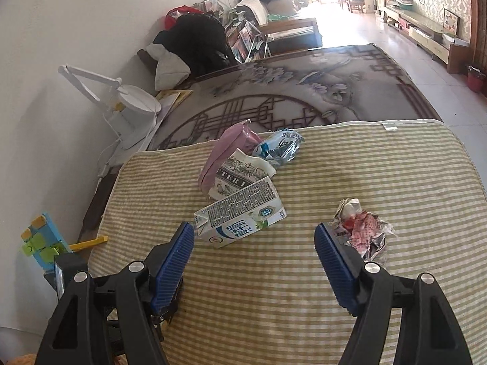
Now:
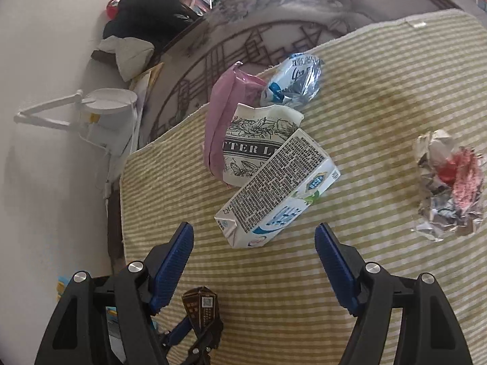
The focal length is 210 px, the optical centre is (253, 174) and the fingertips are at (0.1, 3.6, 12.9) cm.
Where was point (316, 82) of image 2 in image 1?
[294, 153]
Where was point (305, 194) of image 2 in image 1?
[257, 218]
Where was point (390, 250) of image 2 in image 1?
[305, 275]
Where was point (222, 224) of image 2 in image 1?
[197, 219]
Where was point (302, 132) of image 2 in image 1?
[268, 179]
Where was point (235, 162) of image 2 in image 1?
[220, 184]
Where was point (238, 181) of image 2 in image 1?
[218, 196]
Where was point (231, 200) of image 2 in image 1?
[209, 206]
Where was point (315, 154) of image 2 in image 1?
[271, 193]
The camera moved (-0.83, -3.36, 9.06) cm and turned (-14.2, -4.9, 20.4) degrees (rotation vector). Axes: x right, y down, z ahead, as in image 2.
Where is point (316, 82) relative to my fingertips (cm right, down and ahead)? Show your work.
In image 1: (294, 153)
Lens distortion: too large to triangulate
Depth: about 20.5 cm
Right of the camera: about 6.9 cm
Down from the camera: about -9.9 cm
From the fingertips = (right, down, depth) - fingertips = (6.9, -9.9, 20.5) - (0.1, 3.6, 12.9) = (6.8, -13.5, 7.6) cm
Between the fingers? no
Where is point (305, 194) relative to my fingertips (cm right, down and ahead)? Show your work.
In image 1: (257, 218)
Lens distortion: small
Corrected for the turn = (257, 218) rotated by (14.2, 4.9, -20.4) degrees = (280, 159)
Disparity in y = 159 - 194 = -35 px
Pixels from centre = 159 - 174 = -15 px
Depth = (focal length * move down - pixels from centre * move ahead) / disparity = (210 * (-3.36) - (-15) * 9.06) / (-35) = (-705.6 - (-135.9)) / (-35) = -569.7 / (-35) = 16.3 cm
Right of the camera: about 4.1 cm
Down from the camera: about 1.7 cm
From the fingertips = (right, down, depth) - fingertips = (4.1, 1.7, 16.3) - (0.1, 3.6, 12.9) = (4.0, -1.9, 3.4) cm
Between the fingers? no
